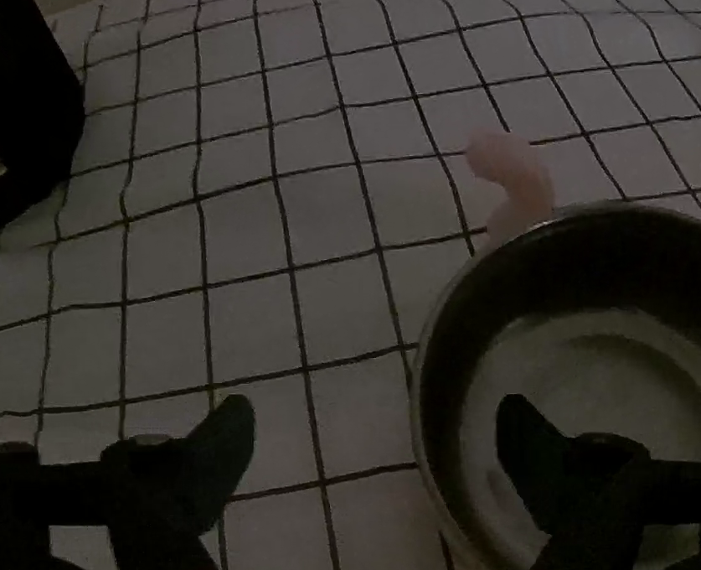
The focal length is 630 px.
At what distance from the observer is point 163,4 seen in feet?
1.289

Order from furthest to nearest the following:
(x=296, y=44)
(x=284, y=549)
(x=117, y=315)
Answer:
(x=296, y=44) → (x=117, y=315) → (x=284, y=549)

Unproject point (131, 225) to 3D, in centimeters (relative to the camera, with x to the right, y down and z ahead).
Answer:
(-10.5, -2.8, 28.7)

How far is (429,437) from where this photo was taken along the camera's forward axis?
155 mm

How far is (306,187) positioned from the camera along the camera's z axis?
11.34 inches

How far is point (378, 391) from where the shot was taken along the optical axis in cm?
23.2

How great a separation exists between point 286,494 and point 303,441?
21mm

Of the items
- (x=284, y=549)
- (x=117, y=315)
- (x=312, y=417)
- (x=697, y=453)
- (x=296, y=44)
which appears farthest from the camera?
(x=296, y=44)

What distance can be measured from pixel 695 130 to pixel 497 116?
108 mm

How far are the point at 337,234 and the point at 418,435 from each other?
13.8 cm

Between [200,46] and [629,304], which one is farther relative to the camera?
[200,46]

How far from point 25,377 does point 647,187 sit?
297 mm

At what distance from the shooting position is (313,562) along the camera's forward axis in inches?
7.89

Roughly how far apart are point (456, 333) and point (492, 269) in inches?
0.83

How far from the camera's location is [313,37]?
0.350m

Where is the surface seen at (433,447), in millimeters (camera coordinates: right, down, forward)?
(21, 42, 158)

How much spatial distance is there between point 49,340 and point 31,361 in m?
0.013

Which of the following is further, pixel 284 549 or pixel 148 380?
pixel 148 380

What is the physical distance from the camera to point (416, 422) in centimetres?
15.2

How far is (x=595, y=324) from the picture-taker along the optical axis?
0.197m

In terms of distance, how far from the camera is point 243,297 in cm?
26.1

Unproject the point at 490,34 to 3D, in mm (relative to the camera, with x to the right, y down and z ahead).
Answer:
(81, -145, 337)

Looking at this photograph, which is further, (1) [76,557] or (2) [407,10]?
(2) [407,10]
